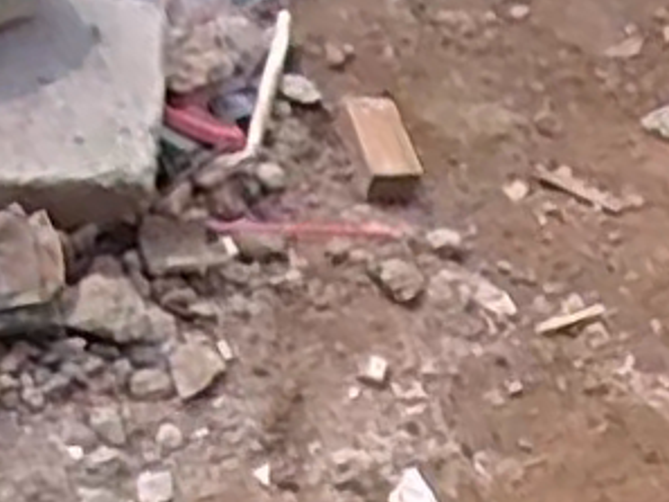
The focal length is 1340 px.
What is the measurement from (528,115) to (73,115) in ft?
1.77

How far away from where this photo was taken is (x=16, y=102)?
999 millimetres

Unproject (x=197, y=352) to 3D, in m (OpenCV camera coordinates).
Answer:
(-0.105, 0.077, 1.013)

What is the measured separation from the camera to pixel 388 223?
1.20 m

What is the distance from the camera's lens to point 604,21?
149.3 cm

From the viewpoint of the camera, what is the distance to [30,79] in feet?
3.33

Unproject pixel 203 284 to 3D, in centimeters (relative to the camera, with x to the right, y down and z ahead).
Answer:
(-10.3, 2.7, 105.2)

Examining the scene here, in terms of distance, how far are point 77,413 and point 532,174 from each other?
0.56m

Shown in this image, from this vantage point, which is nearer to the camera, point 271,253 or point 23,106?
point 23,106

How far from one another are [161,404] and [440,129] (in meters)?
0.48

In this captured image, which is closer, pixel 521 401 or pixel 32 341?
pixel 32 341

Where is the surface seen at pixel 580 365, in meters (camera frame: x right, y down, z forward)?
(0.204, 0.097, 1.162)

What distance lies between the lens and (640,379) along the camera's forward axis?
1165 mm

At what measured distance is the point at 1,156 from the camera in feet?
3.17

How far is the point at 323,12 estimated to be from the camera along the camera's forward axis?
1.39 m

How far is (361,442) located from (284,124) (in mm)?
353

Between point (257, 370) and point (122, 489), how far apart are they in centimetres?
15.8

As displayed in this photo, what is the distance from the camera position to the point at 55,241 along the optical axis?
968 millimetres

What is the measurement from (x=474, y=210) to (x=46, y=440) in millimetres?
501

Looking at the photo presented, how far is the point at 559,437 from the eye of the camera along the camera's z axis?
1.09 metres
